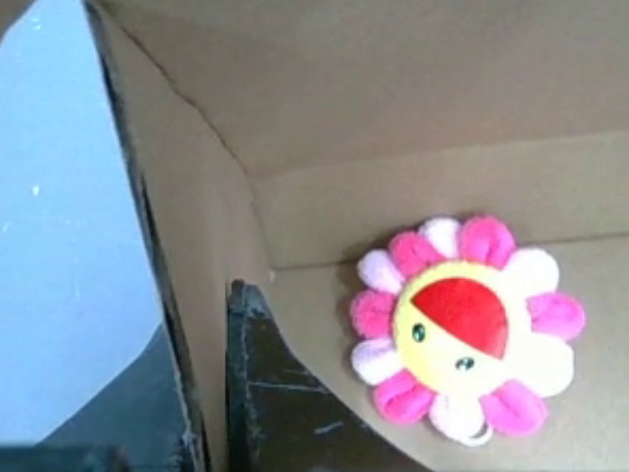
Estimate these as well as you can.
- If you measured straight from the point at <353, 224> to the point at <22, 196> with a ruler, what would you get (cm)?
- About 12.9 cm.
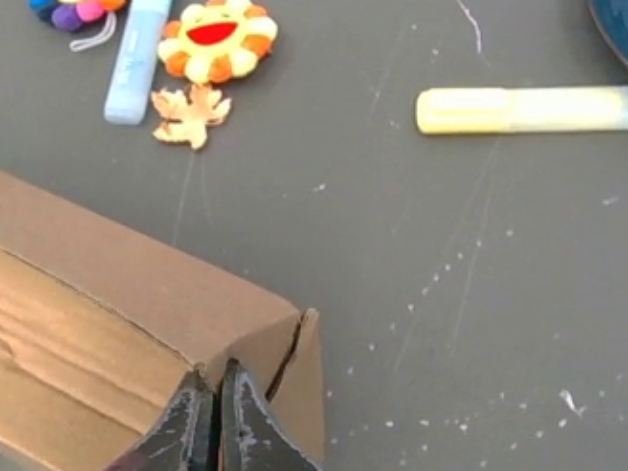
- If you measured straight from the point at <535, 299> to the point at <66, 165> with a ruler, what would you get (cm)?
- About 26.1 cm.
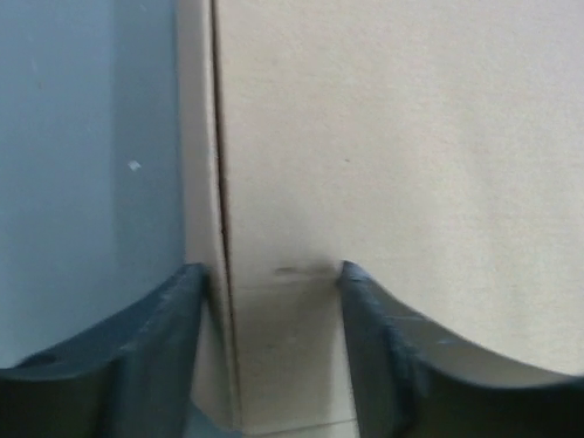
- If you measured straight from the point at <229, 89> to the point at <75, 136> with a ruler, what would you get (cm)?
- About 8.1 cm.
